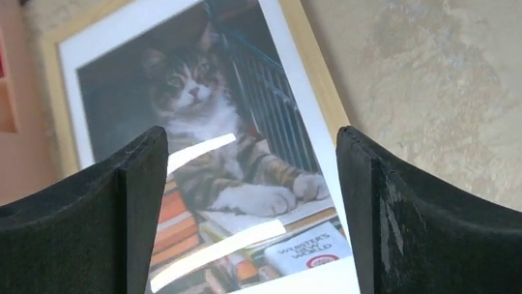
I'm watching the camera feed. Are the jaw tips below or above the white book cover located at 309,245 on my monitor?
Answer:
The jaw tips appear above the white book cover located at 309,245 in the picture.
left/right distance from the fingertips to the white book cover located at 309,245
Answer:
0.052 meters right, roughly.
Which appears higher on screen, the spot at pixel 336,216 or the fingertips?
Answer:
The fingertips are higher in the photo.
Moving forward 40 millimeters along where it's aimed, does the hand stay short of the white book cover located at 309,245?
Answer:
Yes
